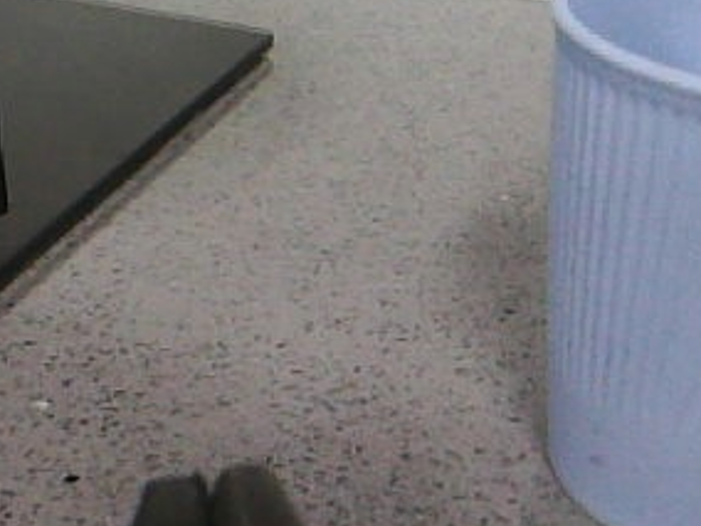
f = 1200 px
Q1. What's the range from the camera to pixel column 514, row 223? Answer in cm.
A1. 37.5 centimetres

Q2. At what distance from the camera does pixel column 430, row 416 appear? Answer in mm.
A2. 291 millimetres

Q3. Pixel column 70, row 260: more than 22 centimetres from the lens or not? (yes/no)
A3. yes

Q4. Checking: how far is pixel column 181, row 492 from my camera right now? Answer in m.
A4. 0.109 metres

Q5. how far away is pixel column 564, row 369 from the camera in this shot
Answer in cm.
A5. 24.9 centimetres

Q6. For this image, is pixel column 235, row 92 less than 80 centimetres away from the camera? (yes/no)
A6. yes

